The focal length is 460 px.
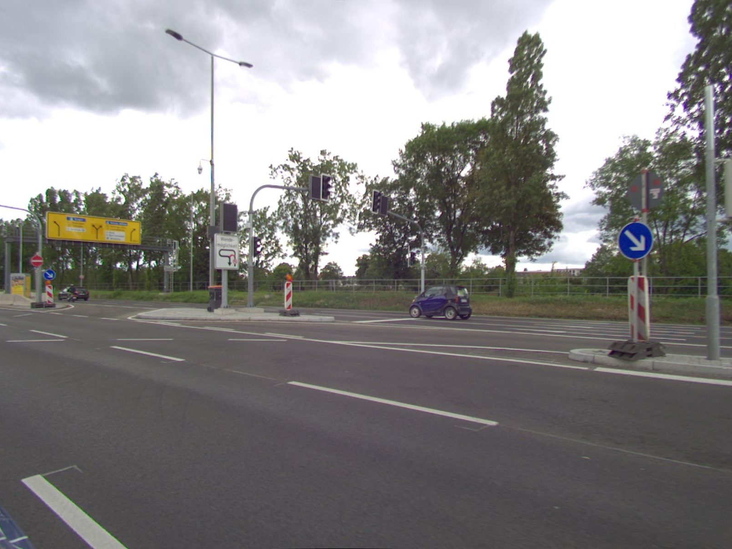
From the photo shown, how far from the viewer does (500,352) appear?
9022 mm

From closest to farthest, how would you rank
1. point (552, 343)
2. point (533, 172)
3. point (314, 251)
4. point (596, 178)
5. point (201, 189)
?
point (552, 343), point (533, 172), point (596, 178), point (314, 251), point (201, 189)

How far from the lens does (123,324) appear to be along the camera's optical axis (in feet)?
52.0

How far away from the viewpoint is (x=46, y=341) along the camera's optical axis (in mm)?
11201

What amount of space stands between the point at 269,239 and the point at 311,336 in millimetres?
42619

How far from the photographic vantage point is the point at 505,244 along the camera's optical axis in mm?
33162

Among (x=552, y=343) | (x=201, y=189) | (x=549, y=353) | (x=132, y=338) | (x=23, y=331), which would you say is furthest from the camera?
(x=201, y=189)

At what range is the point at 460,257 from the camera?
39045 mm

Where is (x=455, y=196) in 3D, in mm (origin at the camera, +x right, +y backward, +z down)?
(7107, -36728, -6054)

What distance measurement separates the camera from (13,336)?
41.0ft

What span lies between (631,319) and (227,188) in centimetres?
4786

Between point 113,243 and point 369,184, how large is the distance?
28.1 m

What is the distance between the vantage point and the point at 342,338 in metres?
11.3

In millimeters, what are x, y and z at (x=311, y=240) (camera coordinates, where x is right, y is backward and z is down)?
(-5485, -45660, -3317)

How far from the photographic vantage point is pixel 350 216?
155ft

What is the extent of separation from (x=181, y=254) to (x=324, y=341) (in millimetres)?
56986

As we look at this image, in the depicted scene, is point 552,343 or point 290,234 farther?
point 290,234

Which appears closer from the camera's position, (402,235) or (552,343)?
(552,343)

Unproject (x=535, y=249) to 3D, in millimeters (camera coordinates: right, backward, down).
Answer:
(12181, -33525, -1748)

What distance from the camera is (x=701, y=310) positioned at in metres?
21.1

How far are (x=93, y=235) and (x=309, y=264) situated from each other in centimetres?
2222

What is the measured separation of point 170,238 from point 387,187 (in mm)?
33065

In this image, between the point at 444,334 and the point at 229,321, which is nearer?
the point at 444,334
